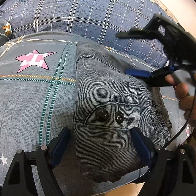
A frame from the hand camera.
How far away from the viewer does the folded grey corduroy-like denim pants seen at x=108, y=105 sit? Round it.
The folded grey corduroy-like denim pants seen at x=108, y=105 appears at a camera distance of 4 inches.
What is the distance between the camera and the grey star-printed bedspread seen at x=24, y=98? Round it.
Relative to the camera, the grey star-printed bedspread seen at x=24, y=98 sits at a depth of 5 inches.
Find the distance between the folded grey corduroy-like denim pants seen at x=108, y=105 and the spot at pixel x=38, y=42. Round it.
The folded grey corduroy-like denim pants seen at x=108, y=105 and the spot at pixel x=38, y=42 sit about 13 inches from each other.
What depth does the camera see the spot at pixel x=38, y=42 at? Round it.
The camera depth at the spot at pixel x=38, y=42 is 9 inches.
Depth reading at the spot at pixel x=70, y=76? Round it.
From the lens, the spot at pixel x=70, y=76 is about 7 inches away.
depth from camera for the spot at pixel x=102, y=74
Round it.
Along the camera's viewing axis, the spot at pixel x=102, y=74 is 5 inches out.
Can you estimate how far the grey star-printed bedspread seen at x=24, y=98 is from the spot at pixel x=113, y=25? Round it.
The direct distance between the spot at pixel x=113, y=25 and the grey star-printed bedspread seen at x=24, y=98 works out to 18 inches.
